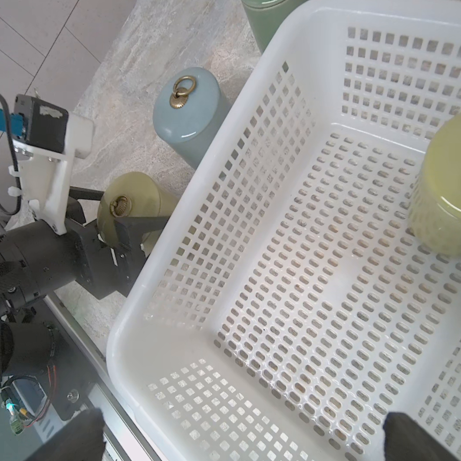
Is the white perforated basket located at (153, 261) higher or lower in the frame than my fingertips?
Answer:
Higher.
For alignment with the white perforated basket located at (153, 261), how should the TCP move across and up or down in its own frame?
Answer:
Left by 0.082 m, down by 0.033 m.
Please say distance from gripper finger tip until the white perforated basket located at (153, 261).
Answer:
0.188 m.
